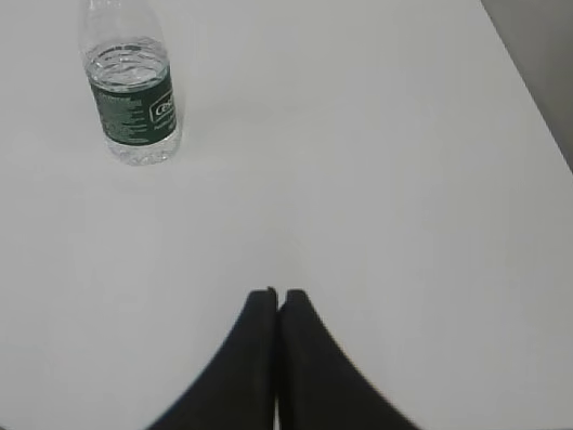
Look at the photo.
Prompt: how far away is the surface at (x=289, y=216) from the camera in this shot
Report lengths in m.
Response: 0.420 meters

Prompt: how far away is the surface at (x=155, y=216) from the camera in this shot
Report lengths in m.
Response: 0.414 meters

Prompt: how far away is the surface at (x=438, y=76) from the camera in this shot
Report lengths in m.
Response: 0.535 meters

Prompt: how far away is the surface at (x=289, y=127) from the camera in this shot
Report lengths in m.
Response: 0.483 meters

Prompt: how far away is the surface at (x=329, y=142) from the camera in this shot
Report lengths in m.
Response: 0.473 meters

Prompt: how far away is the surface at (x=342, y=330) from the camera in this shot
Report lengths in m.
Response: 0.362 meters

